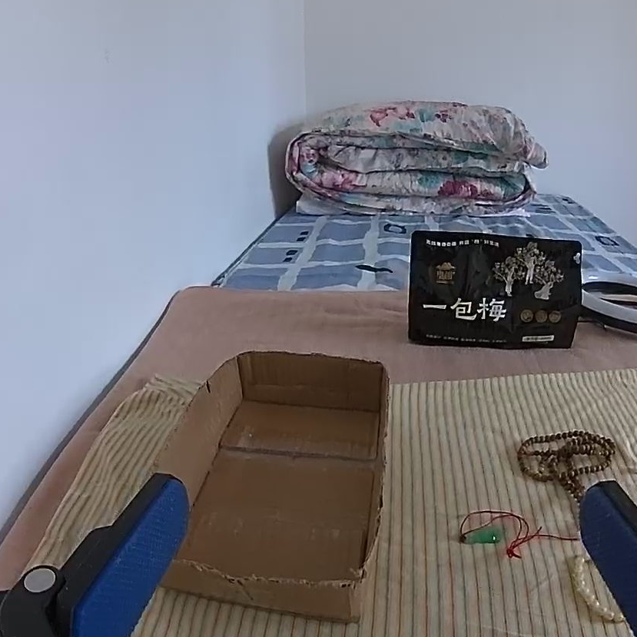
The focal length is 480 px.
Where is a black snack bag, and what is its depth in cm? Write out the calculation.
Pixel: (495, 300)
Edge pixels: (491, 347), (498, 234)
Apparent size = √((498 - 491)² + (347 - 234)²) = 113 px
Physical size ≈ 15.1 cm
Distance from the camera = focal length · physical size / apparent size = 480 · 15.1 / 113 = 64.1 cm
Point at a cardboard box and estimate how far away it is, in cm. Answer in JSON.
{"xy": [286, 477], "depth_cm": 41.1}
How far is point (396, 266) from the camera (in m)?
0.926
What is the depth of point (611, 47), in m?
1.403
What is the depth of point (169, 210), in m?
0.705
